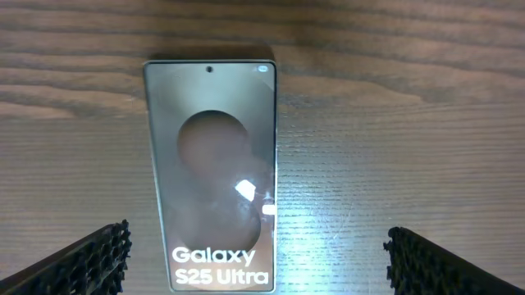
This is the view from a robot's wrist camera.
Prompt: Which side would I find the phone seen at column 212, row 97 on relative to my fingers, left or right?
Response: Left, as far as I can tell.

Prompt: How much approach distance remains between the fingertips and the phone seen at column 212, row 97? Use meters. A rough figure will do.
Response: That'd be 0.08 m.

